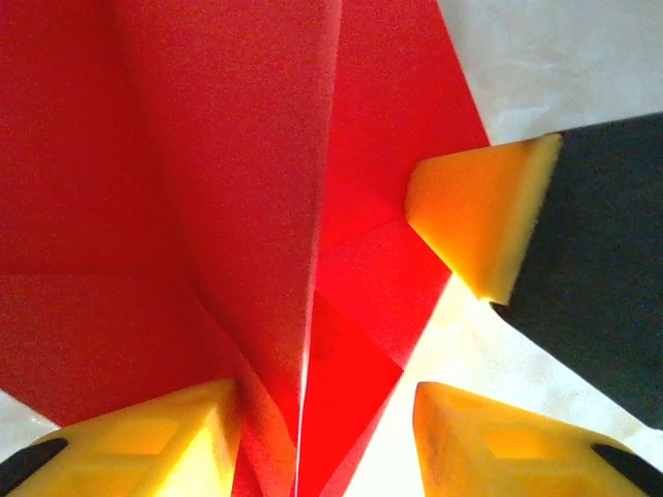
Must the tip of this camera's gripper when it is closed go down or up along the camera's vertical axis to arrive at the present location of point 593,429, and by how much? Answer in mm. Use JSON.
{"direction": "down", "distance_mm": 45}

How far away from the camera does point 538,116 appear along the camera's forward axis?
0.126 m

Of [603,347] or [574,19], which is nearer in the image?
[603,347]

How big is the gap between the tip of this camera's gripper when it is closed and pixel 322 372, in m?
0.019

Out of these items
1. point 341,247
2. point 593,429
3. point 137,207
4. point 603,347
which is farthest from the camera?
point 593,429

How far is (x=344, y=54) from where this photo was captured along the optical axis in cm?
9.9

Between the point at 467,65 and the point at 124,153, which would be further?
the point at 467,65

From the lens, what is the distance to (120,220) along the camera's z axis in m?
0.088

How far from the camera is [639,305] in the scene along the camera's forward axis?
6.4 centimetres

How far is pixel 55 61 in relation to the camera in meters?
0.077

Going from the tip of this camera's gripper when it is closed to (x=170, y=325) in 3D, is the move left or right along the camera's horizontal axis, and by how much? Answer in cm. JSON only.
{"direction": "left", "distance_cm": 3.7}

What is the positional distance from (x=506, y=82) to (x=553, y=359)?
107 millimetres

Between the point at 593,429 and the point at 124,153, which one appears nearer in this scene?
the point at 124,153

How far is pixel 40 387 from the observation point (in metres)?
0.088

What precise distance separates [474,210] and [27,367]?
0.328 ft

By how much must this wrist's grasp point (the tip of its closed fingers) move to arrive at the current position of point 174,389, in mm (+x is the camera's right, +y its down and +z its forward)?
(-37, -1, 3)

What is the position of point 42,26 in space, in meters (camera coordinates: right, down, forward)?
(-0.052, -0.042, 0.075)

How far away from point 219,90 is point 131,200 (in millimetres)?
38

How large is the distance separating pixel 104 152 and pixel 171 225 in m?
0.020

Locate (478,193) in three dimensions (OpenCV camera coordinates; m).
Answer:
(0.031, -0.012, 0.082)

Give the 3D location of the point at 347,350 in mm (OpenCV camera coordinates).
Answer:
(6, 28, 115)

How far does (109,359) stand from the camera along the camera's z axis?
0.302 ft

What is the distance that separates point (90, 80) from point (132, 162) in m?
0.017

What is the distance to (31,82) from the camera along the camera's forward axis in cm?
7.6

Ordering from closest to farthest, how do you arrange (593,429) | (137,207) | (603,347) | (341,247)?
(603,347) → (137,207) → (341,247) → (593,429)

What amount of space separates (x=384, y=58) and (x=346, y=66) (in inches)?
0.43

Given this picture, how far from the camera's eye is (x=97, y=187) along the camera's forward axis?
0.278 feet
